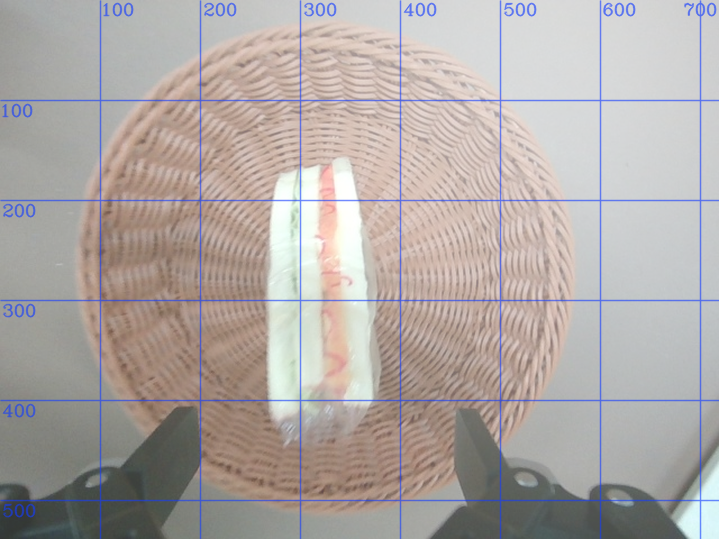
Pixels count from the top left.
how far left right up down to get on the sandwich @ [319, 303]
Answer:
Left by 8 millimeters and up by 31 millimeters
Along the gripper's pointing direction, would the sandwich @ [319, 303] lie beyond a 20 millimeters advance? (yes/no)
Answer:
Yes
